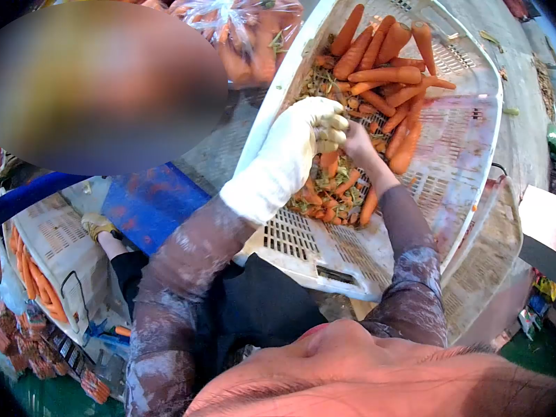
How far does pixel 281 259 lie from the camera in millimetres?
347

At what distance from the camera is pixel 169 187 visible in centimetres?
53.9

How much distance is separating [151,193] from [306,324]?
1.721ft

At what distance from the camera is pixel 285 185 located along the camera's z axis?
0.732ft

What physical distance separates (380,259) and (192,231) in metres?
0.498

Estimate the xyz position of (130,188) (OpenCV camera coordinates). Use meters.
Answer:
(-0.457, -0.066, 0.545)

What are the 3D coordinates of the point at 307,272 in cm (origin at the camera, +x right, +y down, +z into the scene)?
(4.8, 10.6, 33.8)

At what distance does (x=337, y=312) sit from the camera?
0.735m

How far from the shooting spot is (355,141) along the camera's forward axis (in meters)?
0.403

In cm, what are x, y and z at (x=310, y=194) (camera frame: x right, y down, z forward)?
(8.5, -3.7, 55.9)

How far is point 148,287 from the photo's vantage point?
0.213 metres

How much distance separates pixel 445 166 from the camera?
1.395 ft

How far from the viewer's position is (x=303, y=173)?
0.751 ft

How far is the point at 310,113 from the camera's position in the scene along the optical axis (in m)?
0.213

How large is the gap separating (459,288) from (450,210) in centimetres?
56.1
